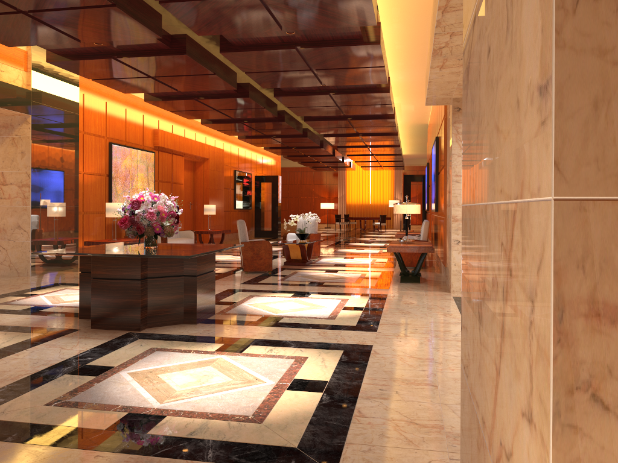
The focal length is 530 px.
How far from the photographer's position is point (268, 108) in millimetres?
11512

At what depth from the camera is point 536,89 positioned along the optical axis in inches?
32.0

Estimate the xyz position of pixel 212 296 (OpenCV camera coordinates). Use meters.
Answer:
(-1.05, 0.95, 5.83)

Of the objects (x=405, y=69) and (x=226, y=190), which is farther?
(x=226, y=190)

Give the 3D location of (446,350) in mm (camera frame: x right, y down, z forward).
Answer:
(1144, 1171, 4455)

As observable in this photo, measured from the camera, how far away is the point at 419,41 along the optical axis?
31.4 ft

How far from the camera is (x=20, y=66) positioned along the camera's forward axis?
8935 millimetres

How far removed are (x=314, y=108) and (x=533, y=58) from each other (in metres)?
10.5

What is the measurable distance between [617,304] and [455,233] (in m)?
6.96

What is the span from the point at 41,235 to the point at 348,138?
929cm

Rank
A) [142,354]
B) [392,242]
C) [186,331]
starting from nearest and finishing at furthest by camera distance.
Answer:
[142,354] < [186,331] < [392,242]

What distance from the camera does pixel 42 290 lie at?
7.52 metres

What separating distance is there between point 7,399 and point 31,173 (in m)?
6.73

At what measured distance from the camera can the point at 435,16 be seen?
4.52 m

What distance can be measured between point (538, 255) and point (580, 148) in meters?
0.17

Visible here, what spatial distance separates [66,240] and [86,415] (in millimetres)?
7737

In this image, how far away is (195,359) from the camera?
4.15m

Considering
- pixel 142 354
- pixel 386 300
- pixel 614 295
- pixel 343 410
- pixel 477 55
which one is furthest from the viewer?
pixel 386 300

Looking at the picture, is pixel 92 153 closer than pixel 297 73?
No

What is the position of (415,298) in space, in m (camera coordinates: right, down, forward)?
(1.40, 1.17, 7.03)

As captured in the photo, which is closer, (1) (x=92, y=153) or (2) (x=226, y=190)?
(1) (x=92, y=153)

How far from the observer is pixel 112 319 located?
513cm

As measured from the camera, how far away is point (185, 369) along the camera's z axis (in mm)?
3884
